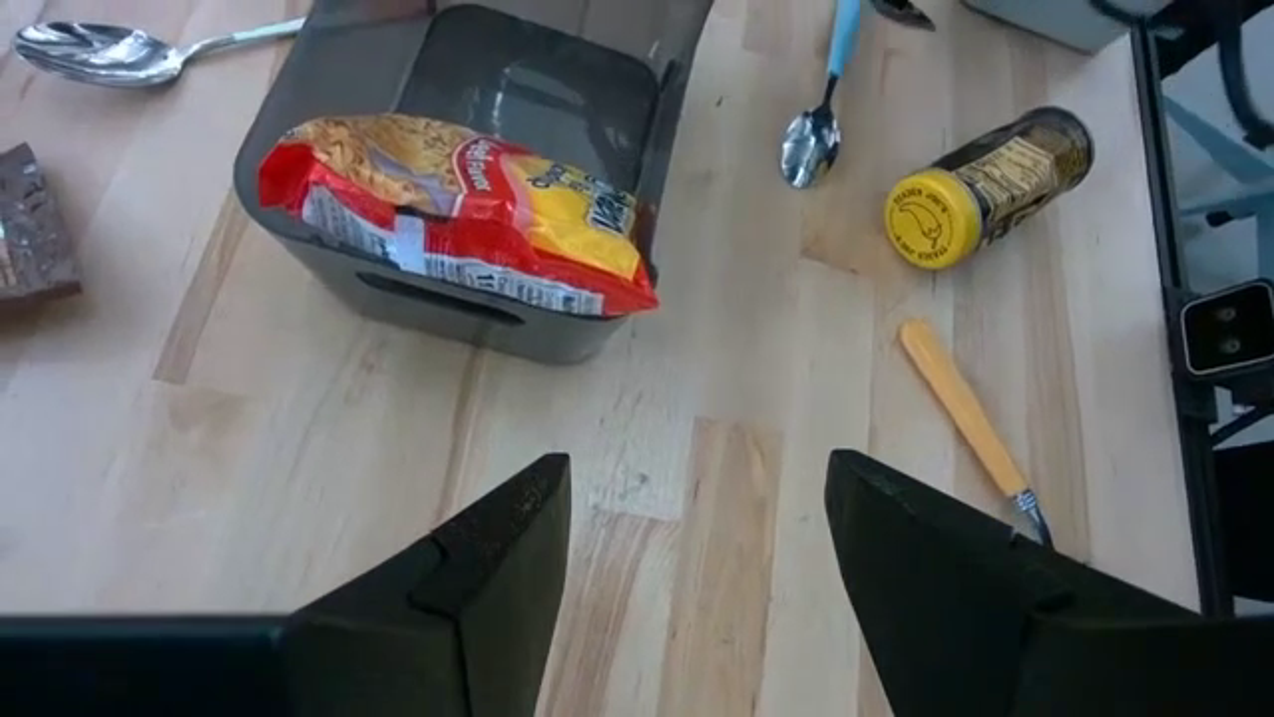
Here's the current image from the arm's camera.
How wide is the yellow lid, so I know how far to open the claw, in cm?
About 4.8 cm.
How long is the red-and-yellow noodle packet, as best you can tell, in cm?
About 10.3 cm.
